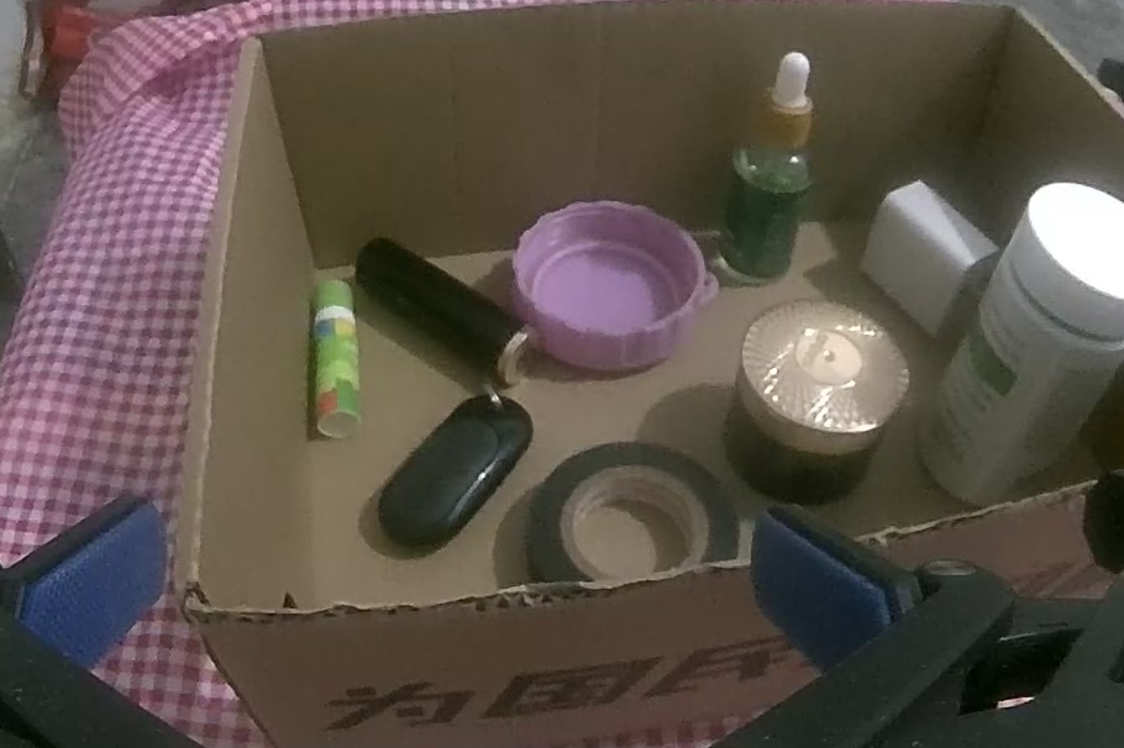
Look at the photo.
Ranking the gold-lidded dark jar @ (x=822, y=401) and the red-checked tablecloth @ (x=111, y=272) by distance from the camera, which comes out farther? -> The red-checked tablecloth.
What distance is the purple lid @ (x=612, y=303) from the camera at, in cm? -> 35 centimeters.
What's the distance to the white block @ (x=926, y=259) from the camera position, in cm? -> 32 centimeters.
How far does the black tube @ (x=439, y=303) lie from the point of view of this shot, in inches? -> 13 inches.
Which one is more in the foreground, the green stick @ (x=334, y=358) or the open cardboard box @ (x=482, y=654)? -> The open cardboard box.
